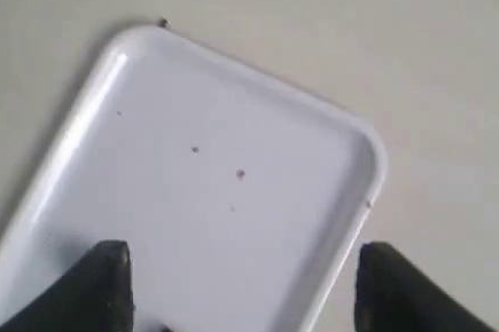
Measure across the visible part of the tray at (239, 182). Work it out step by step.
Physical span ≈ 19.4 cm
Edge pixels: (35, 177), (316, 315)
Span in the image = √((316 − 35)² + (315 − 177)²) = 313 px
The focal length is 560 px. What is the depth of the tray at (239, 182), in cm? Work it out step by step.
Distance = focal length × physical span / span in the image = 560 × 19.4 / 313 = 34.7 cm
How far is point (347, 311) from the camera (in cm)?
32.2
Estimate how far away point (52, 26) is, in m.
0.388
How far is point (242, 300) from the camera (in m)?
0.333
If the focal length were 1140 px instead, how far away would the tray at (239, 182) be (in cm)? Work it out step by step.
Distance = focal length × physical span / span in the image = 1140 × 19.4 / 313 = 70.7 cm
